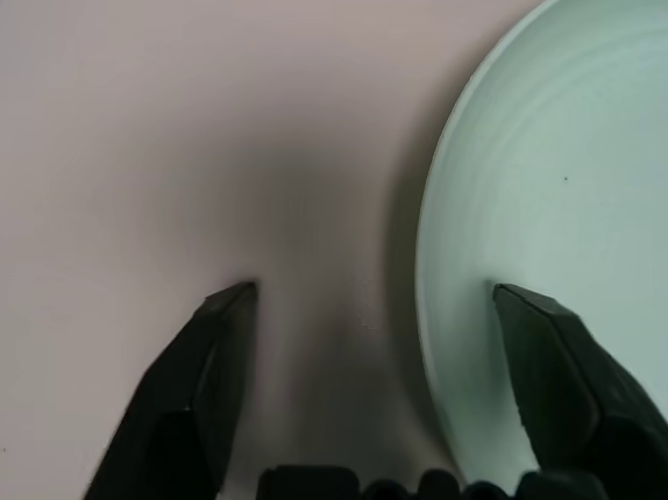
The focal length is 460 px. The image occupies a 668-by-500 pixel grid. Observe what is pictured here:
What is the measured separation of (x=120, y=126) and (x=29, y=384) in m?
0.079

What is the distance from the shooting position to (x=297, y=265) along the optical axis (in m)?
0.133

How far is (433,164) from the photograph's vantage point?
0.132 metres

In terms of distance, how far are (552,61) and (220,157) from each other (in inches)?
4.08

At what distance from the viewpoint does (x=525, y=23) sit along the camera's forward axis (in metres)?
0.129

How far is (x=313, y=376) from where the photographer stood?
13.0 cm

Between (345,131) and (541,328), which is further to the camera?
(345,131)

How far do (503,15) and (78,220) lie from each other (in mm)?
147

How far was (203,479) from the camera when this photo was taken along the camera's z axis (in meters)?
0.078

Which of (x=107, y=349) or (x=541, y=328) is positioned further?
(x=107, y=349)

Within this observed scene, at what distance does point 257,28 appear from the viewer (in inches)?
5.59

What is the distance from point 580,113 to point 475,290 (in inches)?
2.58

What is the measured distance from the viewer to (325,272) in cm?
13.3

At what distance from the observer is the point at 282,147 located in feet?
0.451

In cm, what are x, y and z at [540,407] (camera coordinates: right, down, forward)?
(4.4, 3.3, 9.6)

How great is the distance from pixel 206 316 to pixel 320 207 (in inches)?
2.09

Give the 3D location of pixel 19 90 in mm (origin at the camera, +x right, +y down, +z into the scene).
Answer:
(-96, -49, 137)

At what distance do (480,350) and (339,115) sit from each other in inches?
3.17

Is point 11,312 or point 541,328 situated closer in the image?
point 541,328

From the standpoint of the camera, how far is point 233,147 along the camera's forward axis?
0.137m

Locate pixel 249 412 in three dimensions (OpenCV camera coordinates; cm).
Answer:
(-2.4, 4.6, 12.8)
